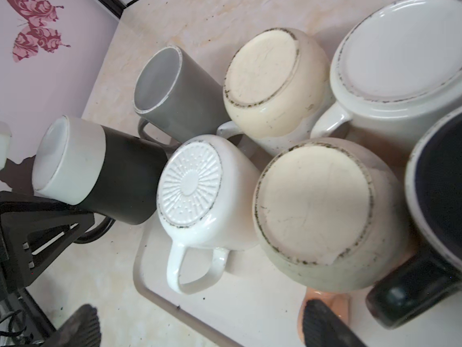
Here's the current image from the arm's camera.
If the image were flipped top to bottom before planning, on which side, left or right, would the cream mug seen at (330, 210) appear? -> right
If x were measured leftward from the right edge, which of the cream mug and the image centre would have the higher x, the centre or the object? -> the centre
